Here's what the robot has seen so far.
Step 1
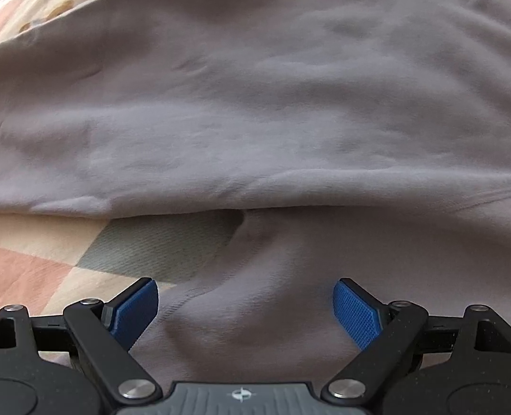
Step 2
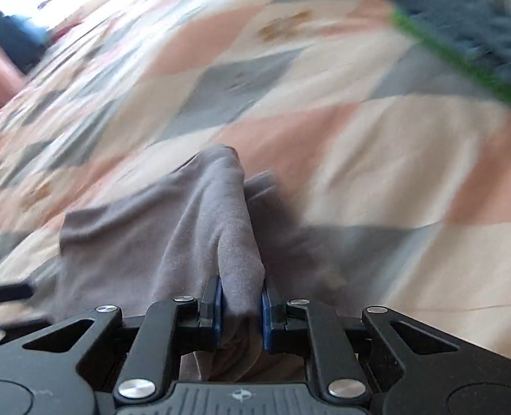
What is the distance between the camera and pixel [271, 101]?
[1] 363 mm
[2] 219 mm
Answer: 1
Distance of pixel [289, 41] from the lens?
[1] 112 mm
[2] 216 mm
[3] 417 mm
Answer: 3
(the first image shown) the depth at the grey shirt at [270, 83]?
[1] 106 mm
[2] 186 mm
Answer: 2
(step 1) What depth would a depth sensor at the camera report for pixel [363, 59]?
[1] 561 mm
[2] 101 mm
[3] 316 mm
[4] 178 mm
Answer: 4
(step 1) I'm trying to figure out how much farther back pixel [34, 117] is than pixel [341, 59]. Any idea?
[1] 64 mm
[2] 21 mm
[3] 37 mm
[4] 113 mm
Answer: 3
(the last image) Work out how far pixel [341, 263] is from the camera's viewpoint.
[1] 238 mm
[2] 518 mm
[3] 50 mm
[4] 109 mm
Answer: 1
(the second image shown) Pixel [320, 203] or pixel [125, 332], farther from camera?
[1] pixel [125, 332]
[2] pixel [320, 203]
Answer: 2
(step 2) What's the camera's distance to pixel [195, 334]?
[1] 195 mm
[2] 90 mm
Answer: 2
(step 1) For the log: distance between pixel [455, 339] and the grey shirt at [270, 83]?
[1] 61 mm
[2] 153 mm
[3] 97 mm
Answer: 2
